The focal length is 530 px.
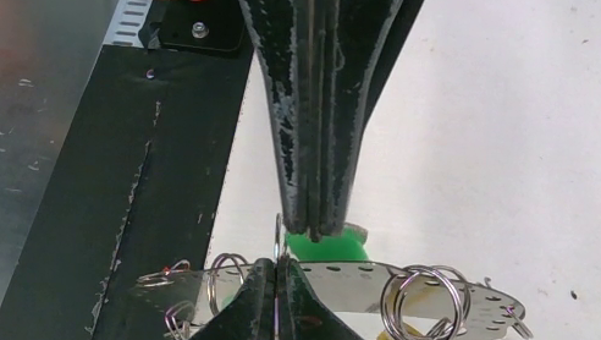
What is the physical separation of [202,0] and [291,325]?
0.412 meters

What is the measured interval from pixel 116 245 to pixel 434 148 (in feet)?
0.789

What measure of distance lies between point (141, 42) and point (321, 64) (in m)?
0.376

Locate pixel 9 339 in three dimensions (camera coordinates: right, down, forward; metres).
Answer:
(-0.189, 0.110, 0.327)

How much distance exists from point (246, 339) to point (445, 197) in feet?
1.034

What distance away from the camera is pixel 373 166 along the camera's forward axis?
391 mm

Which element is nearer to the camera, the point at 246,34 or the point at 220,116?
the point at 220,116

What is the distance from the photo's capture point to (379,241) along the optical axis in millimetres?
363

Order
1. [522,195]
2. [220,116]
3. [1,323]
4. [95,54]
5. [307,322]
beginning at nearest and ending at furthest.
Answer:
[307,322] → [1,323] → [522,195] → [220,116] → [95,54]

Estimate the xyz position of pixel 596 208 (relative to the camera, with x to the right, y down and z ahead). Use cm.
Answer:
(21.0, 2.8, 37.8)

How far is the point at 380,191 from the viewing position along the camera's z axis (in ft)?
1.253

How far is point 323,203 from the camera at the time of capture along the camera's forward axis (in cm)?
11.8

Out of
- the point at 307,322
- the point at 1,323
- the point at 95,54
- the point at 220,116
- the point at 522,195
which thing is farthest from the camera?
the point at 95,54

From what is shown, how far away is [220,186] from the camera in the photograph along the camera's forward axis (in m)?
0.383

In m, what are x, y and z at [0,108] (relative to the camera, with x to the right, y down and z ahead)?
(-0.238, -0.049, 0.412)

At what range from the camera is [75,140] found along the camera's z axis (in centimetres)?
39.8

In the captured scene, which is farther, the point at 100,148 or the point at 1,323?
the point at 100,148

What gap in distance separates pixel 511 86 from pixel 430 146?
0.292 feet

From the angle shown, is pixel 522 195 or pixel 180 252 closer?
pixel 180 252

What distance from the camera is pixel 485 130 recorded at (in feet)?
1.340

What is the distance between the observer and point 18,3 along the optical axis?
46.5 centimetres

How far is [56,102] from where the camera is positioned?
41.5 cm

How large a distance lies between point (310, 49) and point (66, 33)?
0.412 metres
